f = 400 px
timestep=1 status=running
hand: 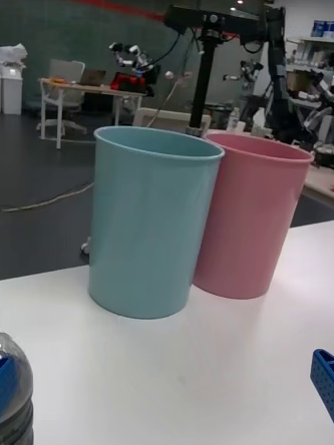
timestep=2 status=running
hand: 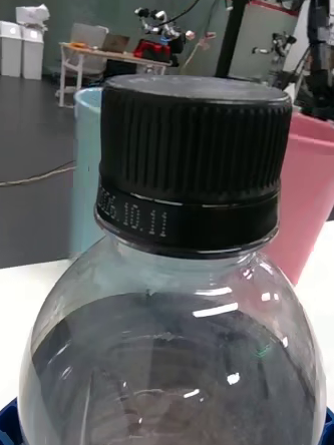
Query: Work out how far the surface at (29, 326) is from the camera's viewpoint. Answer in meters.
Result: 0.397
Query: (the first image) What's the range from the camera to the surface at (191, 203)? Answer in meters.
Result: 0.469
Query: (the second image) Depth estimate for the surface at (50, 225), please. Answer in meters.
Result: 2.292
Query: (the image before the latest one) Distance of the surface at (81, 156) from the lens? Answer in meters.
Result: 4.728
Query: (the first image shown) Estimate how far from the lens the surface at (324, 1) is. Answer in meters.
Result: 7.175
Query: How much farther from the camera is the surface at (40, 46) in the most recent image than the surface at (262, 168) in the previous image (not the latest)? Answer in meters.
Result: 5.357
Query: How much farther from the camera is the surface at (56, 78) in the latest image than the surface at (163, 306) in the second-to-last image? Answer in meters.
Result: 5.829
